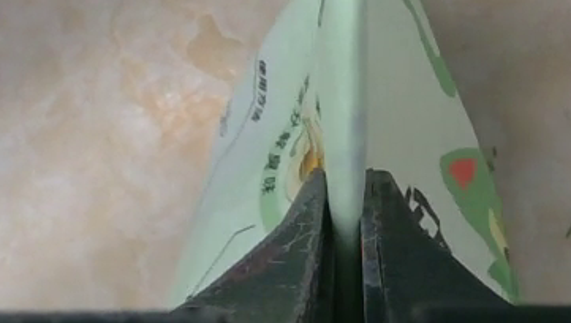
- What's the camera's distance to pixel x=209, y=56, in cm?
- 39.9cm
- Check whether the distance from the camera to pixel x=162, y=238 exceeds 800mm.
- nope
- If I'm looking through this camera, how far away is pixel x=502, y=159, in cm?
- 34.1cm
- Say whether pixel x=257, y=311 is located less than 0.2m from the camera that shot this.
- yep
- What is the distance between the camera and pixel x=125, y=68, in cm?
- 41.7cm
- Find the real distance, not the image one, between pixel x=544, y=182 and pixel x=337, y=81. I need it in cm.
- 25.0cm
